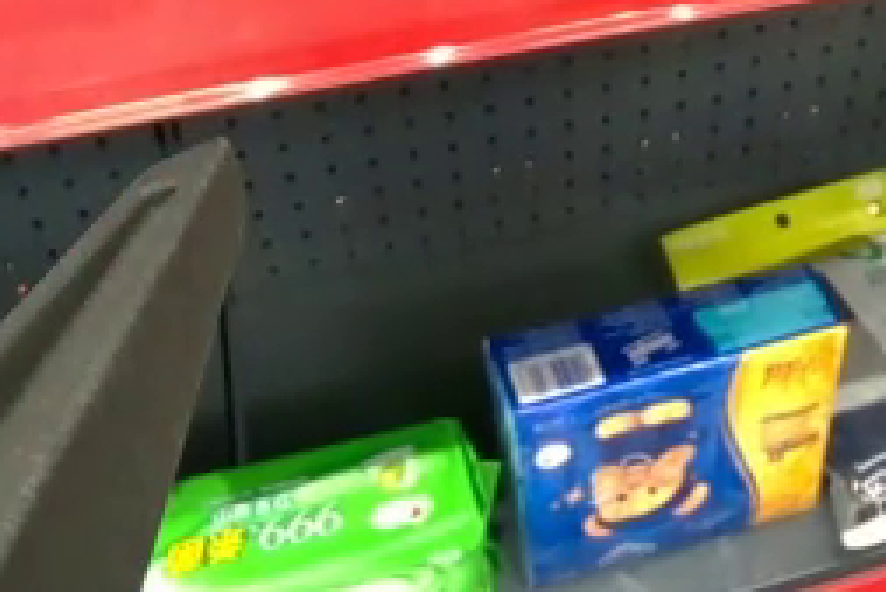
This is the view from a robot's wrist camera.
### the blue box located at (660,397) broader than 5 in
Yes.

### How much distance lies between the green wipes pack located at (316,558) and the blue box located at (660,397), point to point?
Approximately 6.3 in.

